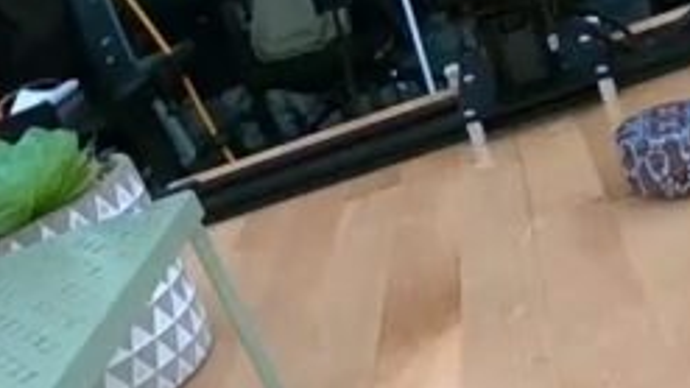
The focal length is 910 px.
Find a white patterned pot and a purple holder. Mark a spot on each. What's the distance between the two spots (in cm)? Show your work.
White patterned pot: at (160, 355), depth: about 53.0 cm
Purple holder: at (674, 146), depth: about 50.7 cm
Gap in the image plane: about 31.7 cm
Depth gap = 53.0 - 50.7 = 2.3 cm
Straight-line distance = sqrt(gap in the image plane^2 + depth gap^2) = sqrt(31.7^2 + 2.3^2) = 31.8 cm
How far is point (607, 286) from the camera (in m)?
0.471
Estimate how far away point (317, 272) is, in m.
0.631
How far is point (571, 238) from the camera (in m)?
0.535
